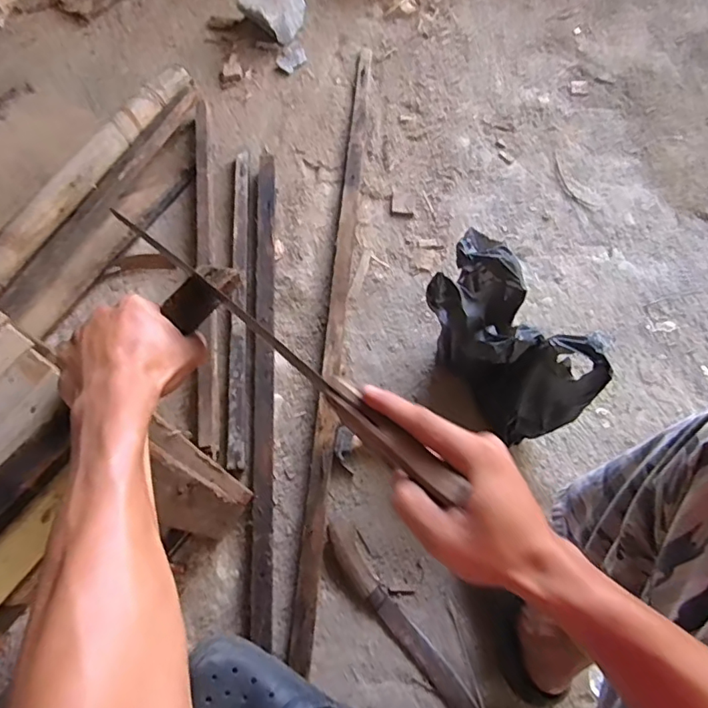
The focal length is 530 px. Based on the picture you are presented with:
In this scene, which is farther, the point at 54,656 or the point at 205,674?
the point at 205,674

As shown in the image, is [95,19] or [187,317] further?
[95,19]

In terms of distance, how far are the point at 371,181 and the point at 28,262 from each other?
2.044 feet

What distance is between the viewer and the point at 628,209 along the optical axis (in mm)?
1024

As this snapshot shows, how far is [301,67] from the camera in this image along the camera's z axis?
1.111 m

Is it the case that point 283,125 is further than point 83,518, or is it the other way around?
point 283,125

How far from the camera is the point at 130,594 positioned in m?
0.270

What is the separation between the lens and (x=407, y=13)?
119.9 centimetres

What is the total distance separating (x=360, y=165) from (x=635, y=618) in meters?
0.896

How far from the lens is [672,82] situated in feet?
3.680

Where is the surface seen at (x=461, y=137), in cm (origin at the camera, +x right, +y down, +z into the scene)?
(22.6, -45.5, 108.6)

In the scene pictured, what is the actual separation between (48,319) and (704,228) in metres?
1.215

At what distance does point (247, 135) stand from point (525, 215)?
0.576m

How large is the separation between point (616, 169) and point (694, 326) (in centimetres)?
36.3

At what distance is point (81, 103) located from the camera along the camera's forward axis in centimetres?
109.0

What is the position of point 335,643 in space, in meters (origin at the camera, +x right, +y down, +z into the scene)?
(-0.025, 0.408, 0.752)

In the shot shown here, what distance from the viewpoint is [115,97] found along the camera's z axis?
1100 mm

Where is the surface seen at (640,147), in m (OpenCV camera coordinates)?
(0.606, -0.437, 1.079)

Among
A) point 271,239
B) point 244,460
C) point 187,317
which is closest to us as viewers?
point 187,317

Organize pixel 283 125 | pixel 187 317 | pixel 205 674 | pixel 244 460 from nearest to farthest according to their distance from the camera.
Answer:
pixel 187 317
pixel 205 674
pixel 244 460
pixel 283 125

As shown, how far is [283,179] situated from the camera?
1.010 m

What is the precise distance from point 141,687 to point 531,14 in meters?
1.449

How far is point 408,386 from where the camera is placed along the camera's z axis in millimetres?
894
